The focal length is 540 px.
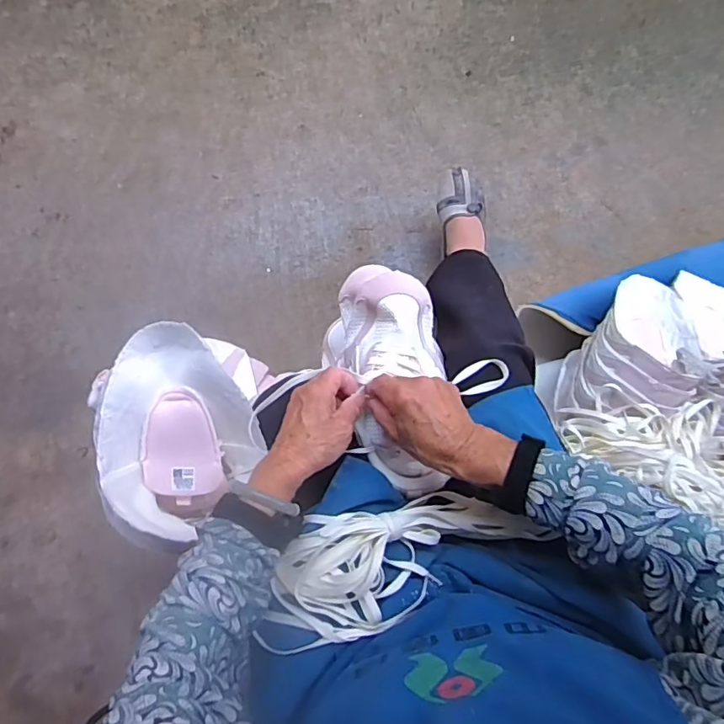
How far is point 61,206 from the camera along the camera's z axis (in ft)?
3.472

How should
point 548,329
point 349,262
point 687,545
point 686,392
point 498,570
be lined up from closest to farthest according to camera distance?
point 687,545 → point 498,570 → point 686,392 → point 548,329 → point 349,262

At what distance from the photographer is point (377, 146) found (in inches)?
43.42

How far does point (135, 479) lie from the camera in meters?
0.576

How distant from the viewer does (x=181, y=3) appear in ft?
3.937

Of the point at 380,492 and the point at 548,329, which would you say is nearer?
the point at 380,492

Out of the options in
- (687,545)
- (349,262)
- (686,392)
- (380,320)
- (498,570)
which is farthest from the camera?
(349,262)

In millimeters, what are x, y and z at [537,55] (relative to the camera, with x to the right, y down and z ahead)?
(383, -668, 1171)

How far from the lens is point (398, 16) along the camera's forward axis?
47.10 inches

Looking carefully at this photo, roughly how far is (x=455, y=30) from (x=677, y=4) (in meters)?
0.525

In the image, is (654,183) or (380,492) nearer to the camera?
(380,492)

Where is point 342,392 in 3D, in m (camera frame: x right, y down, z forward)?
(-0.020, 0.032, 0.551)

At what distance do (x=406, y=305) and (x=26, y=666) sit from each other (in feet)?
2.730

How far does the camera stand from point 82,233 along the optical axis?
41.08 inches

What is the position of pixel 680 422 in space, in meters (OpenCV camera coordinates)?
(0.443, 0.084, 0.747)

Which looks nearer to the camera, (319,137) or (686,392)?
(686,392)

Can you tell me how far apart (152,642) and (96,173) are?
0.988 m

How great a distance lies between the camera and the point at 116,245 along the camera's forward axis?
40.69 inches

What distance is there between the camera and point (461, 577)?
0.528 meters

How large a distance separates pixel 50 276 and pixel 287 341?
0.472 metres

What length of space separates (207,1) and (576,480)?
129.5 centimetres

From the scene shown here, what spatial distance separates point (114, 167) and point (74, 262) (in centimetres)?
22.1

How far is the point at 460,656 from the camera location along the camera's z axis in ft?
1.279
